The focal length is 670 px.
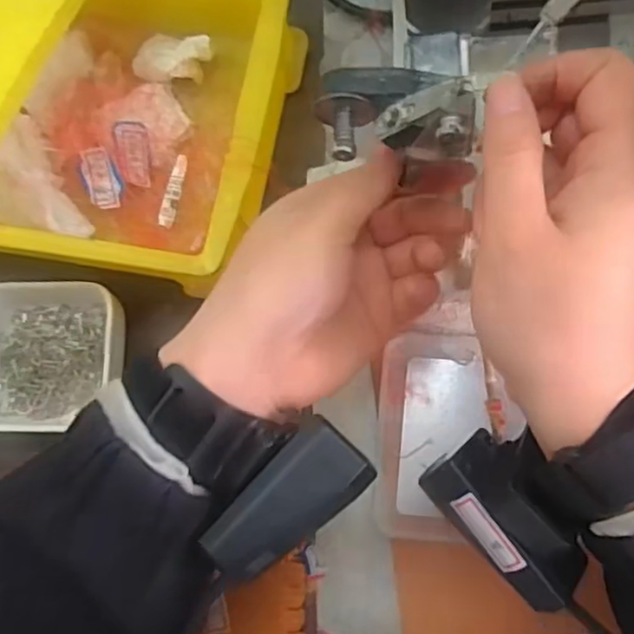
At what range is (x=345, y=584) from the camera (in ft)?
1.16

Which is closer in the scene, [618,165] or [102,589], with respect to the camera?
[618,165]

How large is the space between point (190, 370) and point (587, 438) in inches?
5.89

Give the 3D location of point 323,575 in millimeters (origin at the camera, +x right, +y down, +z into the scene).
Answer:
(4, 139, 354)

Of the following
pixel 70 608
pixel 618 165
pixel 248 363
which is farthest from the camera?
pixel 248 363

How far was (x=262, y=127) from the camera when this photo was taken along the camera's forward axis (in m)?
0.34

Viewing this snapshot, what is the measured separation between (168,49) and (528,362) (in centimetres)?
29.6

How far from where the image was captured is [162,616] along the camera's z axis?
0.26 m

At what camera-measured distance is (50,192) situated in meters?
0.41

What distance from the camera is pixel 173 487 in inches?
10.16

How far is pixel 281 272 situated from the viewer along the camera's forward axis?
270 mm

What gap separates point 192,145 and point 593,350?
0.28 meters

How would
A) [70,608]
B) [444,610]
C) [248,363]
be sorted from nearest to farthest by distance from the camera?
[70,608]
[248,363]
[444,610]

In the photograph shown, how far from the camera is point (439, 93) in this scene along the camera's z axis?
24.1 cm

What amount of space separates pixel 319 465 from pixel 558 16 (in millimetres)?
182

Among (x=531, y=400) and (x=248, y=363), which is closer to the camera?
(x=531, y=400)

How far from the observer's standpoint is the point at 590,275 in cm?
21.6

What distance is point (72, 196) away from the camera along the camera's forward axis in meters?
0.42

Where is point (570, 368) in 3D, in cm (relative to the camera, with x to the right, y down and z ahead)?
(8.5, 1.8, 22.1)

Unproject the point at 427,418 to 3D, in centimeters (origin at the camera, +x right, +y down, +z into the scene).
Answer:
(6.0, 5.5, 35.9)

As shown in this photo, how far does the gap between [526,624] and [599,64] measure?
0.854 feet

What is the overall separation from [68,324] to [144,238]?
67mm

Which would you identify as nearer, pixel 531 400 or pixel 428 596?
pixel 531 400
